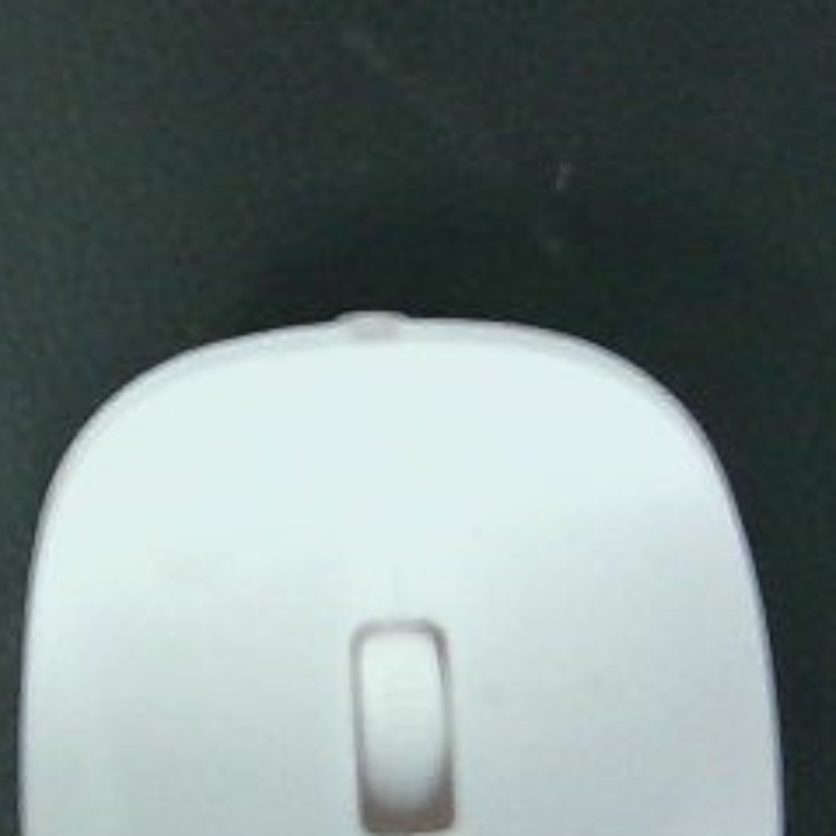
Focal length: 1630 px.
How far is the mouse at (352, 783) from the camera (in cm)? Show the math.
Actual size: about 5.8 cm
Edge pixels: (22, 783), (778, 783)
Size in pixels = 778 - 22 = 756 px
Distance from the camera = focal length * actual size / size in pixels = 1630 * 5.8 / 756 = 12.5 cm
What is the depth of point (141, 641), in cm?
12.2
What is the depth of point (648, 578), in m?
0.122
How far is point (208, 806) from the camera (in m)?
0.123
